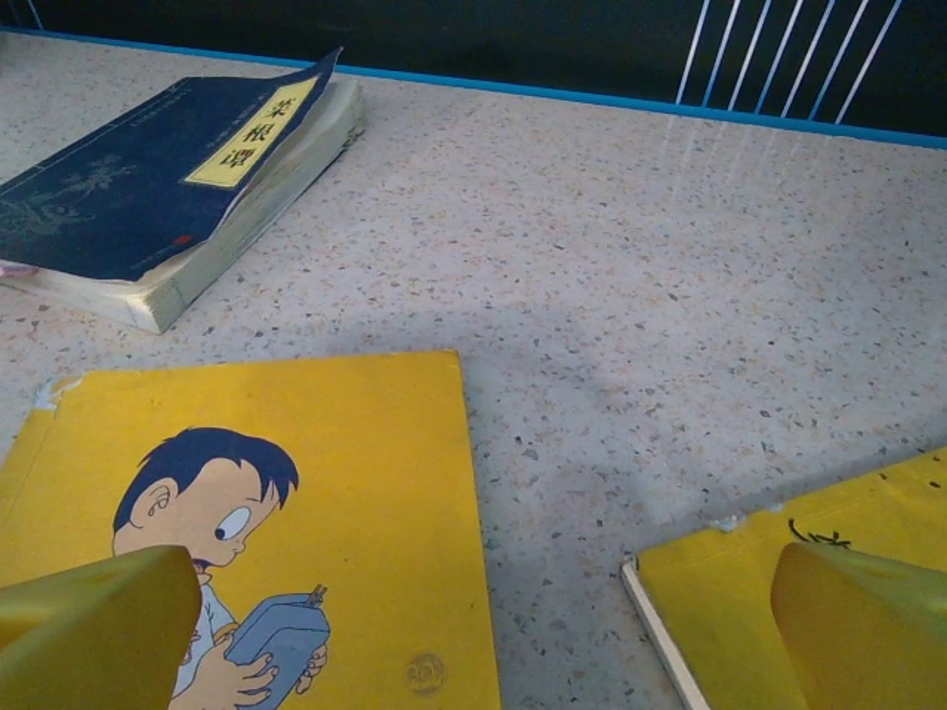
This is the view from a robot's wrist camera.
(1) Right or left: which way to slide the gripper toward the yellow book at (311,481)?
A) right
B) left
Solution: B
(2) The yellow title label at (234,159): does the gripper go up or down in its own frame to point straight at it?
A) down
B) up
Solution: B
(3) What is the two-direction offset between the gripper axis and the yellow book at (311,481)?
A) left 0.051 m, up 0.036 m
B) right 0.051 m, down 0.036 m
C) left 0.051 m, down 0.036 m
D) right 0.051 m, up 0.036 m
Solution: C
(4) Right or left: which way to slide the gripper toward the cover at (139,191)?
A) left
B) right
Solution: A
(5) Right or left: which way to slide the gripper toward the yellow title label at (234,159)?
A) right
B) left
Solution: B
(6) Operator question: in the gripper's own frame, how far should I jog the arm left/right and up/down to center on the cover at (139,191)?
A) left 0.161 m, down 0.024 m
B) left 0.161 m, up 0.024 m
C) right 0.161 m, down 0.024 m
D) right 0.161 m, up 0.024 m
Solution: B
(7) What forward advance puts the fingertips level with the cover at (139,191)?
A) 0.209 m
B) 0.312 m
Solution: A
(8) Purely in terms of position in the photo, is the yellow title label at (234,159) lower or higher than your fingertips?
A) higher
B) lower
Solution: A
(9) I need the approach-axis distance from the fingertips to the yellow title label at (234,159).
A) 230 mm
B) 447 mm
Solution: A
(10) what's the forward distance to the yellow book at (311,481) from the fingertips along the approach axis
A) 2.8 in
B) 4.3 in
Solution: A
